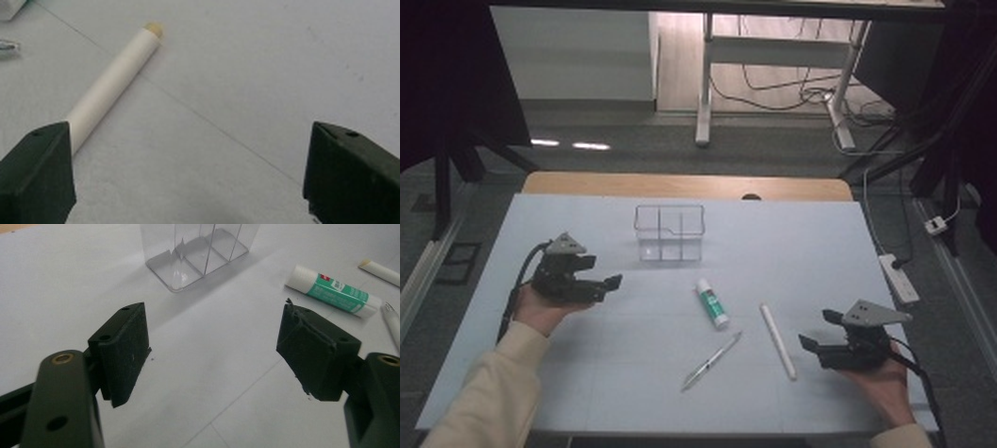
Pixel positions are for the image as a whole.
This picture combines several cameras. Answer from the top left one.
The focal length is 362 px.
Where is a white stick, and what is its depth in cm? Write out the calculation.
Location: (113, 80)
Opposite edges: (100, 77), (122, 94)
Apparent size = √((122 − 100)² + (94 − 77)²) = 28 px
Physical size ≈ 1.2 cm
Depth = focal length × physical size / apparent size = 362 × 1.2 / 28 = 15.5 cm
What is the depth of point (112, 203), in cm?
13.8
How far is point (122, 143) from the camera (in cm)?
15.4
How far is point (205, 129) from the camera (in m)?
0.16
